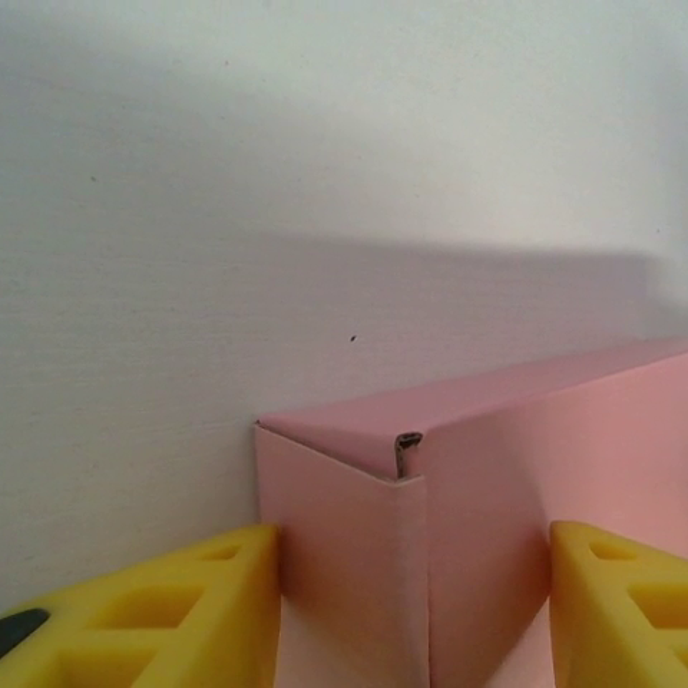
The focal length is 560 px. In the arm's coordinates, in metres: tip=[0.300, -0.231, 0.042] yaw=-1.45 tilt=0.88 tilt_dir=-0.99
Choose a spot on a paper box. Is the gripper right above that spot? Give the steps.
Paper box: pixel (413, 500)
Spot straight below the gripper: (425, 552)
Error right in the image ≈ -0.015 m
Error up in the image ≈ 0.016 m
Image right, in the arm's axes = (cos(yaw), sin(yaw)) = (cos(-1.45), sin(-1.45)) = (0.121, -0.993)
Image up, in the arm's axes = (-sin(yaw), cos(yaw)) = (0.993, 0.121)
Move = error right × image right + error up × image up = -0.015 × (0.121, -0.993) + 0.016 × (0.993, 0.121) = (0.014, 0.017) m
New position = tip + move = (0.300, -0.231) + (0.014, 0.017) = (0.314, -0.214) m
Length of the move = √(0.014² + 0.017²) = 0.022 m
Lined up (within 0.02 m)? 0.022 ≥ 0.02, so no
